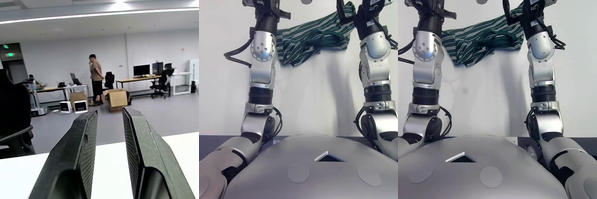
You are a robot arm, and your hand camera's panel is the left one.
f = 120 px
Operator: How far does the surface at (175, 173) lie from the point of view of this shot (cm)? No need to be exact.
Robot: about 5 centimeters
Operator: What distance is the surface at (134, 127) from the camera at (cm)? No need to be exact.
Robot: about 7 centimeters
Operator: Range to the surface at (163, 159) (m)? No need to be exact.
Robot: about 0.05 meters
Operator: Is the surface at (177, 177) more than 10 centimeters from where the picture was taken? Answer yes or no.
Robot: no
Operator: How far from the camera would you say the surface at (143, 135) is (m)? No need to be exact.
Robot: about 0.06 meters
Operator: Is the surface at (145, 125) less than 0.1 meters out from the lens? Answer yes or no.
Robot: yes
